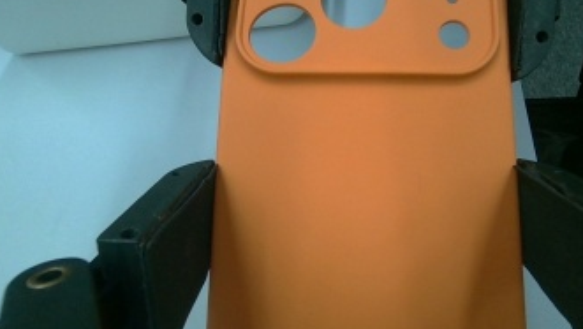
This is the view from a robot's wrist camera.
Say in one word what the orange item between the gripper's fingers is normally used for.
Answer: Protection
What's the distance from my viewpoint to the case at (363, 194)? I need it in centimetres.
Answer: 9.7
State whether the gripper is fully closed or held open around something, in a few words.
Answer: Open around an object
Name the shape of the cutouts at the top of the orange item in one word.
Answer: Circular
